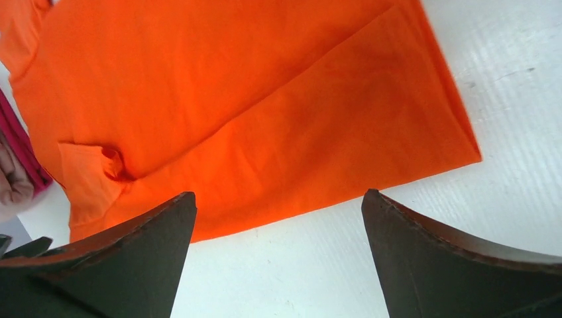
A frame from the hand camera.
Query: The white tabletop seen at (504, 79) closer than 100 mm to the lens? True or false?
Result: False.
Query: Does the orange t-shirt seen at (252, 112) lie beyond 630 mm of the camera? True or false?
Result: False.
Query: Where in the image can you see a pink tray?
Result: I don't see any pink tray in this image.
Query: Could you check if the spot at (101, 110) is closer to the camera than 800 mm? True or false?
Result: True.
